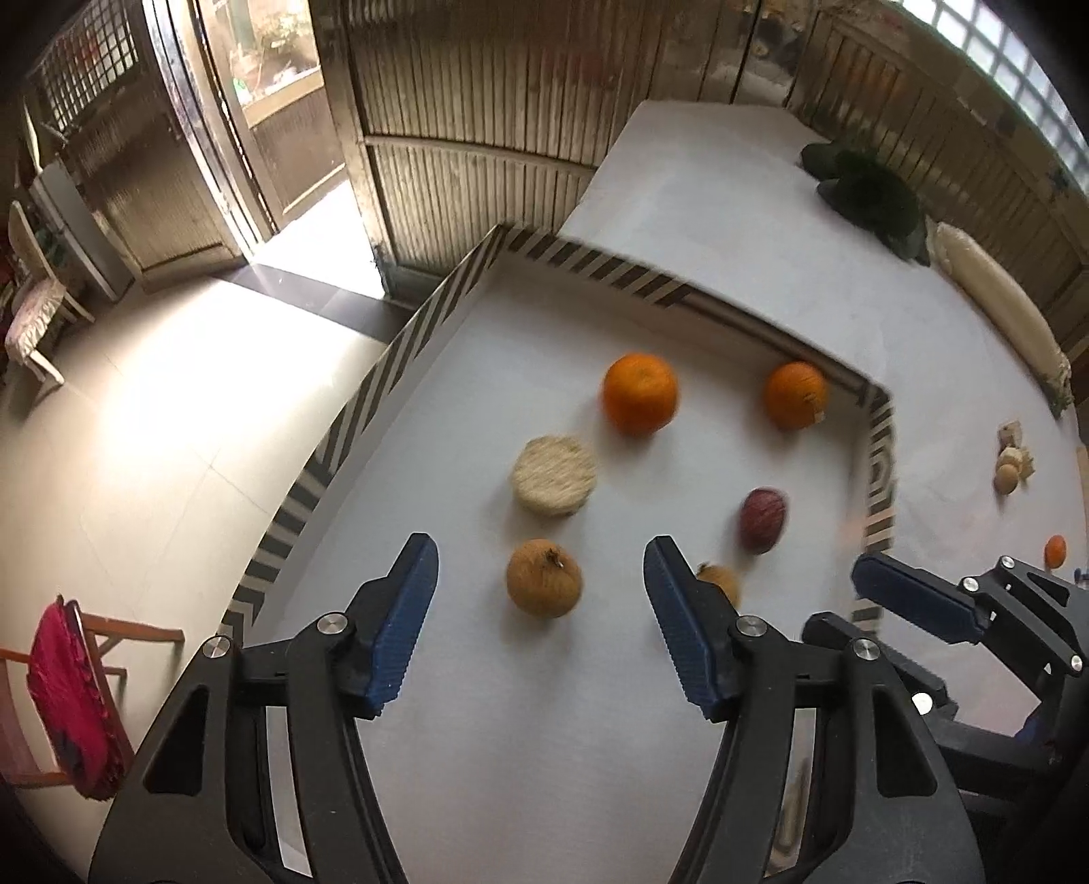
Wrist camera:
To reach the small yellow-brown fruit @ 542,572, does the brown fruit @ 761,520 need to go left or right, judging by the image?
Left
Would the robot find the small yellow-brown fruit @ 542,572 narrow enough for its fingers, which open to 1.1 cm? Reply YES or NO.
NO
